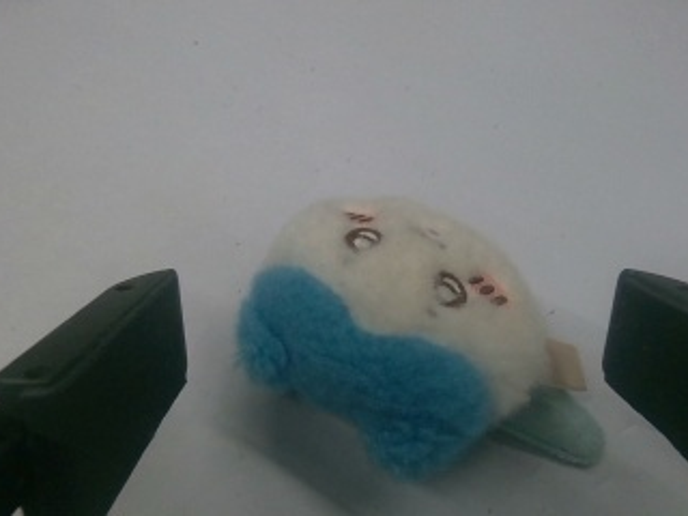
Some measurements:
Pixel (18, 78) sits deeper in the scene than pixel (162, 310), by 3.8 inches.
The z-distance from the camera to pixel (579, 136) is 6.9 inches.
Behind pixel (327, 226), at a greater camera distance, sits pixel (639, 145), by 3.1 inches.
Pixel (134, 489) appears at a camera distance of 3.9 inches.
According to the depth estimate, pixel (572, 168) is 6.5 inches from the camera.
